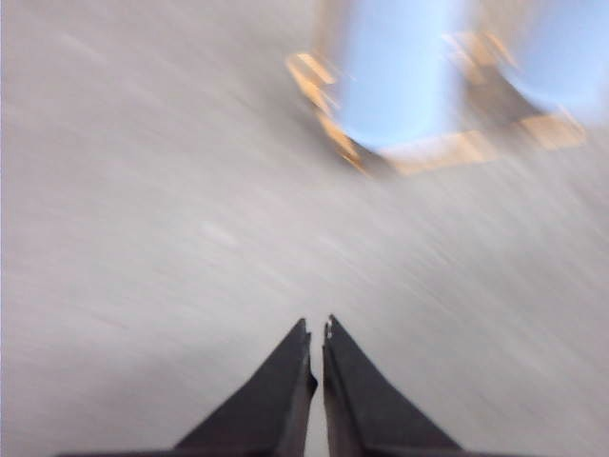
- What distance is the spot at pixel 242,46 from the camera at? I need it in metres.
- roughly 0.446 m
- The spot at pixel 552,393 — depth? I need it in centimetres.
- roughly 25.5 cm
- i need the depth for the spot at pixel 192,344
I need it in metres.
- roughly 0.251 m
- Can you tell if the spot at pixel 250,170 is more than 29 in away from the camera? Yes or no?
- no
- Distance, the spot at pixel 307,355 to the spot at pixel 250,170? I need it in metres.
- roughly 0.255 m
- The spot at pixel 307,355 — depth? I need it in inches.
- roughly 4.0 in
